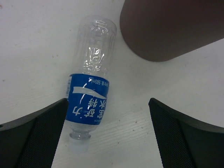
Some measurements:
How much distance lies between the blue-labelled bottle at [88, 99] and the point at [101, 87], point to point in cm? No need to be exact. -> 3 cm.
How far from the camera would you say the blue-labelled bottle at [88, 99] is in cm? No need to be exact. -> 19 cm.
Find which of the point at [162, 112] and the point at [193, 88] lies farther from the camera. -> The point at [193, 88].
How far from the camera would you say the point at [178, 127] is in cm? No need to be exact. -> 7 cm.
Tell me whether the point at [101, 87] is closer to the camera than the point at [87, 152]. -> Yes.
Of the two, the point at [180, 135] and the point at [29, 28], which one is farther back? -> The point at [29, 28].
